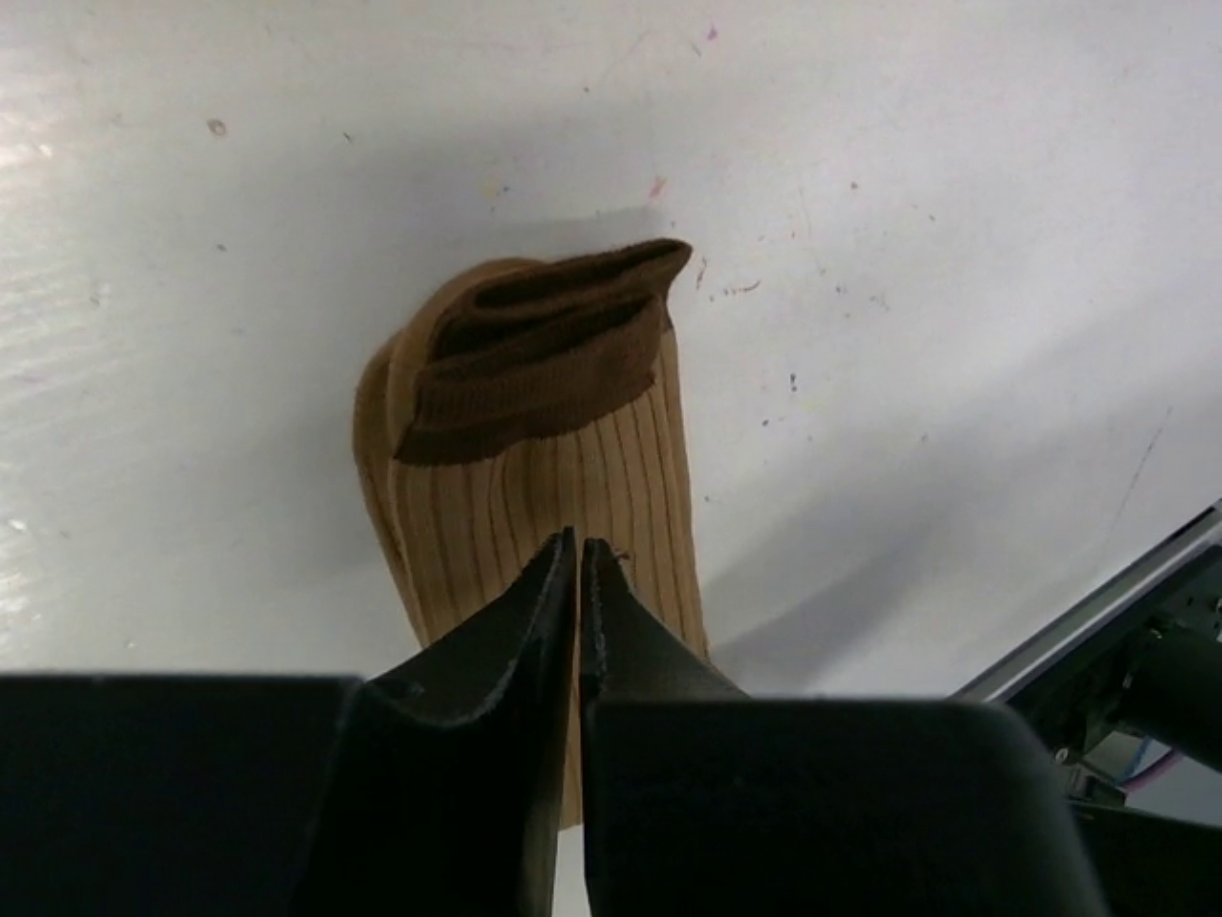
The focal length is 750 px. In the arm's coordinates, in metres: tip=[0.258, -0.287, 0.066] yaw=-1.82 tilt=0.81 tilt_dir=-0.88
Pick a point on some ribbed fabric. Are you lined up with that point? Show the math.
Ribbed fabric: pixel (583, 453)
Spot straight below the gripper: (512, 508)
Gap right in the picture: about 0.019 m
Gap up in the picture: about 0.011 m
Picture right, in the arm's axes = (cos(yaw), sin(yaw)) = (cos(-1.82), sin(-1.82)) = (-0.247, -0.969)
Picture up, in the arm's axes = (-sin(yaw), cos(yaw)) = (0.969, -0.247)
Move = gap right * picture right + gap up * picture up = 0.019 * (-0.247, -0.969) + 0.011 * (0.969, -0.247) = (0.006, -0.021) m
Target = tip + move = (0.258, -0.287) + (0.006, -0.021) = (0.264, -0.308) m
Length of the move = sqrt(0.006^2 + (-0.021)^2) = 0.022 m
Lined up (within 0.02 m)? 0.022 >= 0.02, so no
